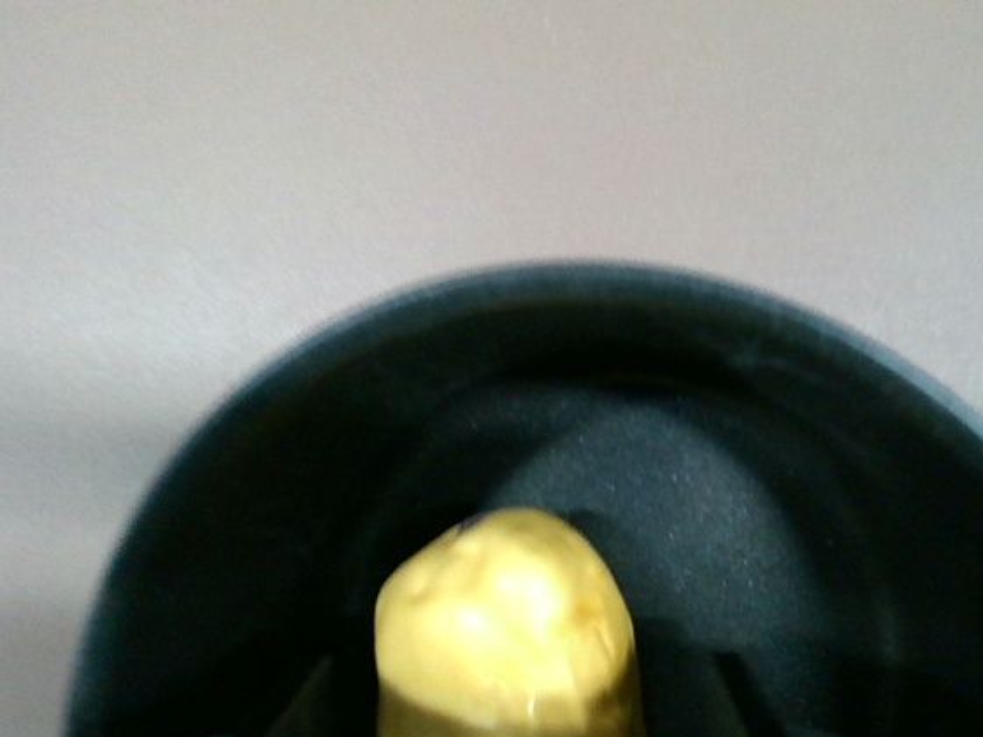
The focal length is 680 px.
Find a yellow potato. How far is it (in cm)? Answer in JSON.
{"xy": [511, 648], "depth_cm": 13.3}
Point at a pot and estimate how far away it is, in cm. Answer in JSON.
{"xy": [841, 529], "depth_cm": 16.9}
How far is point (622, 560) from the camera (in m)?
0.180
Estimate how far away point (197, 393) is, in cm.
20.9
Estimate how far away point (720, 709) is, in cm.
13.3
